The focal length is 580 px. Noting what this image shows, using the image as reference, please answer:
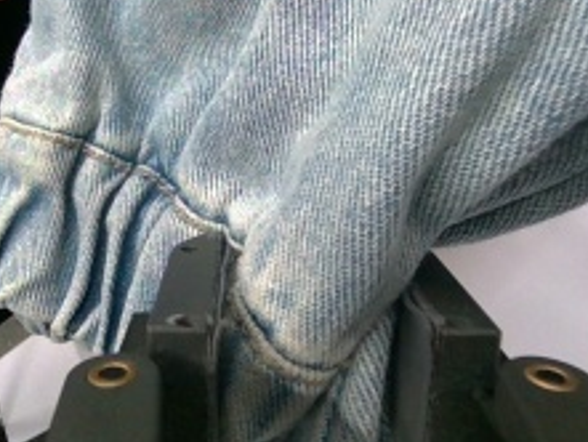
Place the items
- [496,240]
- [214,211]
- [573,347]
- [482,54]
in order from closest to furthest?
[482,54]
[214,211]
[573,347]
[496,240]

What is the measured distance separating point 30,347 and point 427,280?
41.4 centimetres

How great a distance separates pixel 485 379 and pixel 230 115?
57mm

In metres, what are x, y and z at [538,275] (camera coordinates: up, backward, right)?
(-0.031, -0.340, 0.137)

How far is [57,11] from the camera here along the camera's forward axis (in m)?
0.12

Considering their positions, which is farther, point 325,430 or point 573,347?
point 573,347

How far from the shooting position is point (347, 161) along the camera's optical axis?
78 mm

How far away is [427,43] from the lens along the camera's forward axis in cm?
7.3

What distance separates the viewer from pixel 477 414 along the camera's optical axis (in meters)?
0.07

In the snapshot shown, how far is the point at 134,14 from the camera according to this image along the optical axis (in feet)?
0.39

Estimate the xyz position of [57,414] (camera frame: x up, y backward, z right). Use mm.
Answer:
(-21, -59, -25)

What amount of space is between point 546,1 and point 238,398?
0.214 ft

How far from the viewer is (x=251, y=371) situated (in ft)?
0.28

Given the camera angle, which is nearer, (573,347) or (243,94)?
(243,94)

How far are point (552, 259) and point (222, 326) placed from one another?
0.30 meters

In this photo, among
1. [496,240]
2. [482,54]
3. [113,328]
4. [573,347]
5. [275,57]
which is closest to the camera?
[482,54]

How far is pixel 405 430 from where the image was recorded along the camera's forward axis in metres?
0.08

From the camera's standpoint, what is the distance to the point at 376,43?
79 millimetres

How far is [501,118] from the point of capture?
7.4cm

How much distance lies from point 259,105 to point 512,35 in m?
0.04

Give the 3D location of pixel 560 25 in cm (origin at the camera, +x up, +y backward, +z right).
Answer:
(2.2, -7.0, 3.0)

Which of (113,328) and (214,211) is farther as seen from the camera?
(113,328)

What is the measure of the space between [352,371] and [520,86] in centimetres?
4.4
